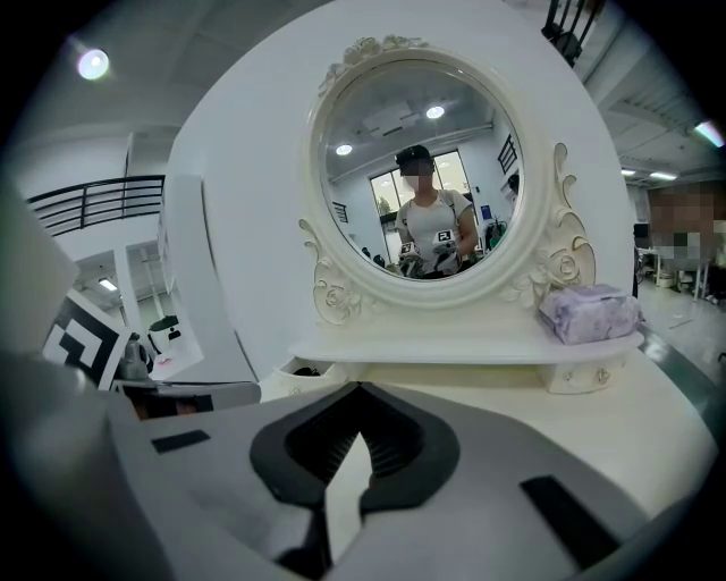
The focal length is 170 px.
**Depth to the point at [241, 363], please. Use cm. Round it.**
94 centimeters

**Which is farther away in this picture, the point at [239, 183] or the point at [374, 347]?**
The point at [239, 183]

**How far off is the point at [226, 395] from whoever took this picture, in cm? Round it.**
11 centimeters

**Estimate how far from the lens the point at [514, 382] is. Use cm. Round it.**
23 centimeters

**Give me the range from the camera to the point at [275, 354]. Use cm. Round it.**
77 centimeters

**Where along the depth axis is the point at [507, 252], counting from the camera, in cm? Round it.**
24 centimeters

